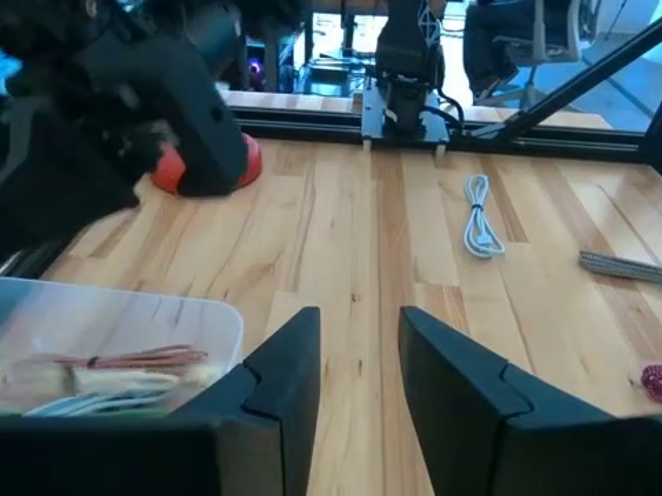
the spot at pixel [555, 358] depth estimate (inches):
15
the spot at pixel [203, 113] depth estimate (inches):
7
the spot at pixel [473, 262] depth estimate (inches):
18
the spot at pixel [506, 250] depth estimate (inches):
19
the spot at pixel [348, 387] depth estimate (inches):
13
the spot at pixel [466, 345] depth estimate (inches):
3
